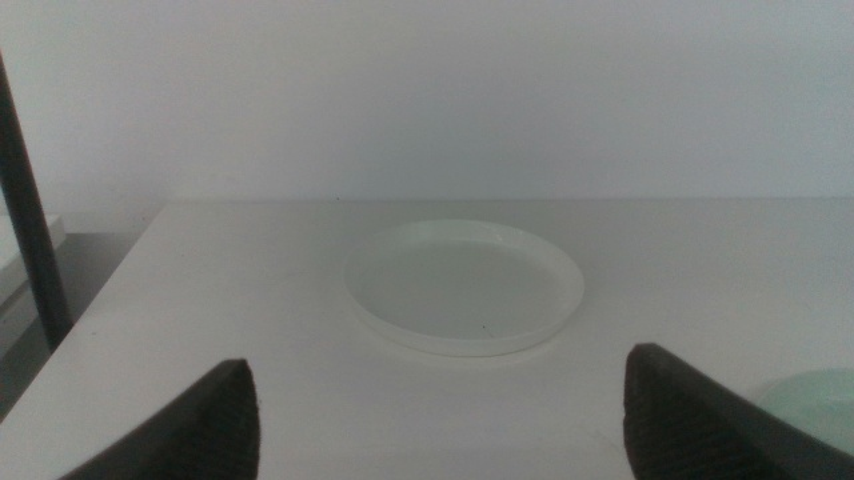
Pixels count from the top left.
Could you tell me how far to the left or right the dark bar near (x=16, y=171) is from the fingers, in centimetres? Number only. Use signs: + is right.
-26.0
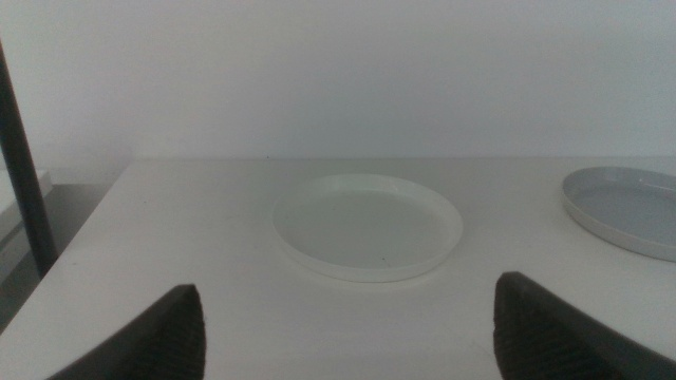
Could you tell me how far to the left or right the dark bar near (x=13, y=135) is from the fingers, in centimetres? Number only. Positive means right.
-26.0
